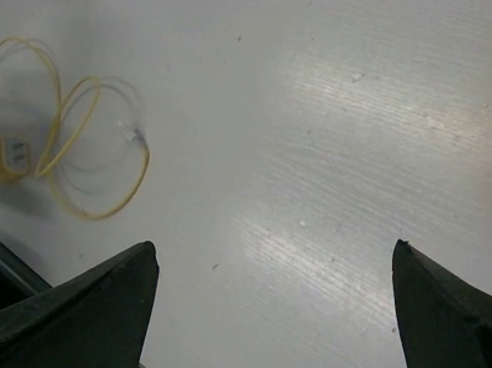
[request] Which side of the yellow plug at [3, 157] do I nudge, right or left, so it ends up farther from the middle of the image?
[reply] right
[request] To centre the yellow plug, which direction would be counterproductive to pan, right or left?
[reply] right
